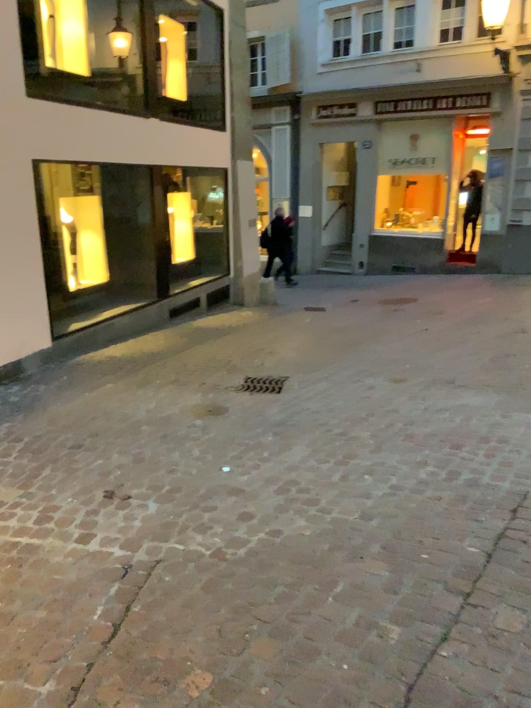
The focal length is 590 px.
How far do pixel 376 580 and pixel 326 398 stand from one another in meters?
2.42

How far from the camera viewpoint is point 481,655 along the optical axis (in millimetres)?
1827

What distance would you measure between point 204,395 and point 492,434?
218 cm

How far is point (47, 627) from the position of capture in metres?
2.07

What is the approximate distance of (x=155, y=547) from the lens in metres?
2.57

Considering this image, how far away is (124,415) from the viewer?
4246 mm

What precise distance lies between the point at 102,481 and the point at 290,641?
161 cm

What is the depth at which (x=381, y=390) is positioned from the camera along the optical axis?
4.72 meters

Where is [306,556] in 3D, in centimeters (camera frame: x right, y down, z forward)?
(18, 87, 245)

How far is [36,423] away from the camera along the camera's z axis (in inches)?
160

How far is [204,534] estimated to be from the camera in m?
2.67

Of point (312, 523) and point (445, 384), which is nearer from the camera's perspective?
point (312, 523)

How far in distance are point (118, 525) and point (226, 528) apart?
1.67ft

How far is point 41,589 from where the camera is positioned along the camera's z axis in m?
2.28

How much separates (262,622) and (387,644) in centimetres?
43

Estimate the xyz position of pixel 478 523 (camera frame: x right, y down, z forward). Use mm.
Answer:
(947, 781, 2604)

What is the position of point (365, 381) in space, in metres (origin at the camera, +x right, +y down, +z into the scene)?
(0.85, 0.30, 4.97)

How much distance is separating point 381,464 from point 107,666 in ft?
6.15

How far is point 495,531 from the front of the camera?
253 centimetres
